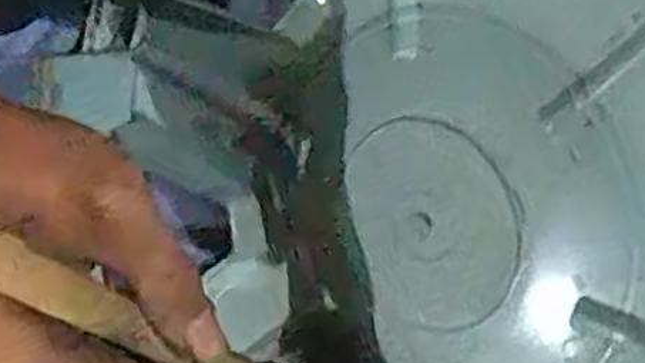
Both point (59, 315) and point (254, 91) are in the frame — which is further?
point (254, 91)

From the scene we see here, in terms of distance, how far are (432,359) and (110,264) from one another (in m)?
0.12

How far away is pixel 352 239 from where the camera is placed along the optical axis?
0.34 m

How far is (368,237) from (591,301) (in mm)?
83

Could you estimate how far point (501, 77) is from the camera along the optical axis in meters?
0.30

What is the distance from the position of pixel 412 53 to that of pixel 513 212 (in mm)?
64

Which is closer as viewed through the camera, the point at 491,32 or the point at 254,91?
the point at 491,32

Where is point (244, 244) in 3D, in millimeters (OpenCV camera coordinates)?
(-32, 25, 386)

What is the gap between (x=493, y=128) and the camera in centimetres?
29.7

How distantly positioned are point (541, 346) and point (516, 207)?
0.157 feet

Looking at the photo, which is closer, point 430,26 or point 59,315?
point 59,315

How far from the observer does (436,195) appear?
312mm

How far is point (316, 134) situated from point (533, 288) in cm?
10.1

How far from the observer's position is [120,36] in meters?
0.40

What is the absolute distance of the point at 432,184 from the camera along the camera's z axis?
31.3 cm

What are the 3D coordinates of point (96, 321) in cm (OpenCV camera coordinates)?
(-6.5, 4.0, 27.2)

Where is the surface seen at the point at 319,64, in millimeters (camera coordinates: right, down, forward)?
(-1, -44, 345)

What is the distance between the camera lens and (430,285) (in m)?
0.32

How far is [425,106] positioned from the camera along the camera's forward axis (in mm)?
310

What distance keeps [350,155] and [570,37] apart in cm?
9.3

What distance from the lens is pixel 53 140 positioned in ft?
0.97

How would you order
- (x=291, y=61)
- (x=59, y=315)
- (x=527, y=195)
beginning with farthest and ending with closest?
1. (x=291, y=61)
2. (x=527, y=195)
3. (x=59, y=315)

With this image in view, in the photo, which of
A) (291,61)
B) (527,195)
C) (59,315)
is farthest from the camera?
(291,61)
